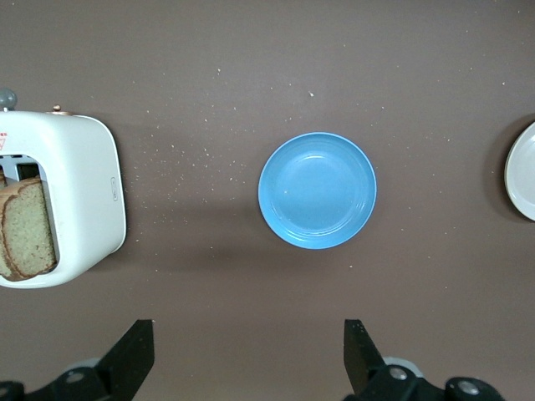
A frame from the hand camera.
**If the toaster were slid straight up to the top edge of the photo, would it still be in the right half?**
no

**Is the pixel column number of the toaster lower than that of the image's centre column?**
yes

